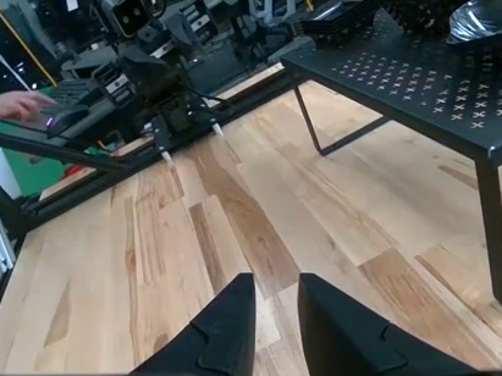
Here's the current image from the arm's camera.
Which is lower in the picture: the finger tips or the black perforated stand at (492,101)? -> the finger tips
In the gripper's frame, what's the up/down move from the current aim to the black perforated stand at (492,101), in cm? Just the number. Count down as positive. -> -4.0
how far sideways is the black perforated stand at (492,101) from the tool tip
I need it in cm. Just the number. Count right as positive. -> +13.2
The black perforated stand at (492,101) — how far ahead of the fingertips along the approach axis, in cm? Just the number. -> 13.9
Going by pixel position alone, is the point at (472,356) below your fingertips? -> yes
